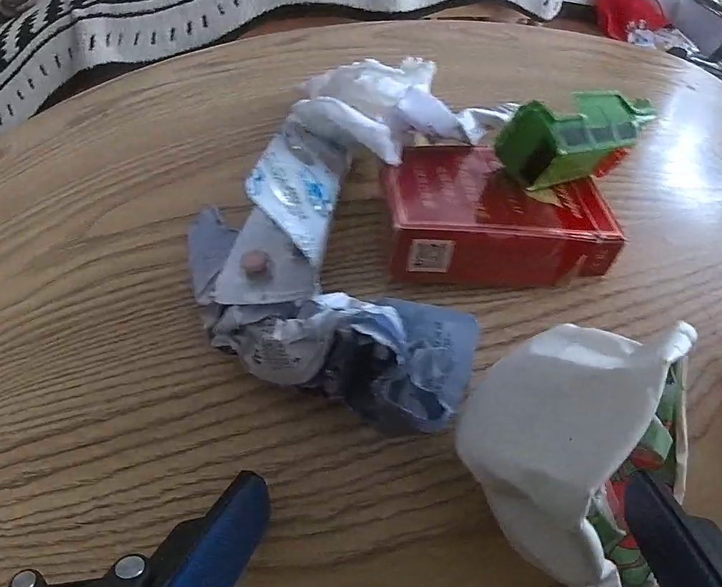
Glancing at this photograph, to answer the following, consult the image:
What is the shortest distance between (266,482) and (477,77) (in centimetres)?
26.2

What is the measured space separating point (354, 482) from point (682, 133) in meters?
0.31

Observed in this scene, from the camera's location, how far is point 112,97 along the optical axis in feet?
0.89

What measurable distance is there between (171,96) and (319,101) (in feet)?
0.57

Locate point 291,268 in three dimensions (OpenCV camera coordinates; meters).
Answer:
(-0.020, -0.007, 0.124)

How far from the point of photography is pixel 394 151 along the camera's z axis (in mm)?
151

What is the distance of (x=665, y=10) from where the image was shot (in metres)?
1.65

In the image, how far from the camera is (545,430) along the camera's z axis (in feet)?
0.25

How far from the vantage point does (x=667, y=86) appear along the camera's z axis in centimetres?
29.3

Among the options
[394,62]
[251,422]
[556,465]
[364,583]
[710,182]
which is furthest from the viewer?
[394,62]

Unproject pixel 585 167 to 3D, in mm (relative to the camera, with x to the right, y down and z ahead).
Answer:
(83, -51, 149)

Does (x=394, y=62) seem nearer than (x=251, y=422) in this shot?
No

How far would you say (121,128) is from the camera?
0.24 meters

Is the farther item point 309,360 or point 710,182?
point 710,182

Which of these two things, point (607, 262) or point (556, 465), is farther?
point (607, 262)

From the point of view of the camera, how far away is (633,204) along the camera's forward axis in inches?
7.33

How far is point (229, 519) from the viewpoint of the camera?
0.294ft

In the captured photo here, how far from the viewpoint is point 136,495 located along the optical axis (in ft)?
0.37

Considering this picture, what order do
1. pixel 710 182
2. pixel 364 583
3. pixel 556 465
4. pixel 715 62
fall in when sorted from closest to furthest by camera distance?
pixel 556 465
pixel 364 583
pixel 710 182
pixel 715 62

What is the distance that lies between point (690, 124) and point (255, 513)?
1.214 ft

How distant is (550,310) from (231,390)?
114 millimetres

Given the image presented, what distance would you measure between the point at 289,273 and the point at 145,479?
7.8 cm

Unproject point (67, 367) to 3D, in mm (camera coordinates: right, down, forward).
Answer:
(-116, 23, 141)
